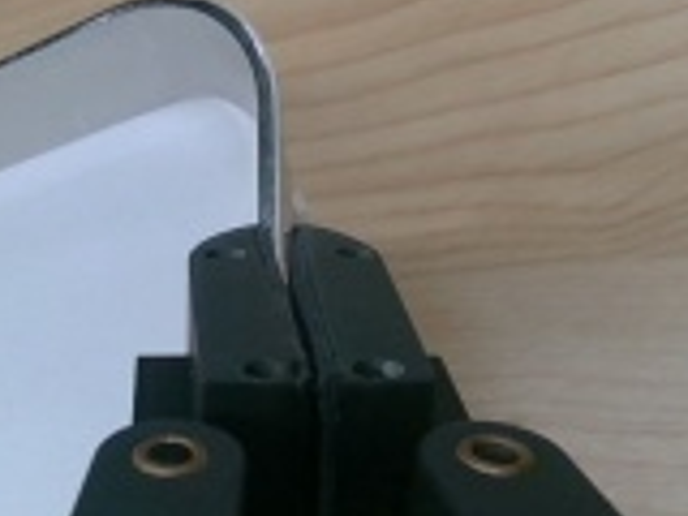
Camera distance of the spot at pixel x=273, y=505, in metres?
0.079m

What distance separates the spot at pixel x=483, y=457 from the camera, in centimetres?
7.4cm

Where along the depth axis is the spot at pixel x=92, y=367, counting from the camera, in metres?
0.160m

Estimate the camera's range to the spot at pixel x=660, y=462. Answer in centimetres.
13.9cm

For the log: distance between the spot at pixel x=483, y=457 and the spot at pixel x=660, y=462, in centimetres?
7.4cm

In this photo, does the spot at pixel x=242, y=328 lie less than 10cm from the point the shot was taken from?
yes

